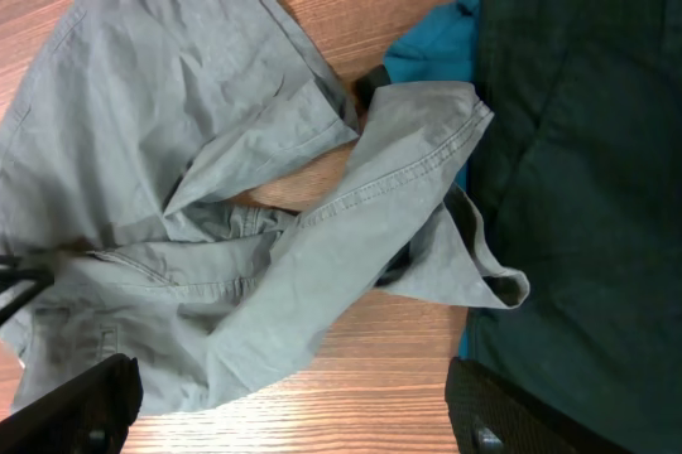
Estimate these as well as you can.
Estimate how much forward motion is left before the fingertips come level with the blue garment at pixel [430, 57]. Give it in m. Reply in plain English.
Answer:
Estimated 0.240 metres.
in the cam frame, jaws up or down toward the blue garment
Reply in plain English.
Answer:
The gripper should go up.
lateral offset of the blue garment from the gripper fingers in m? Reply in plain English.
Answer:
Probably 0.095 metres right.
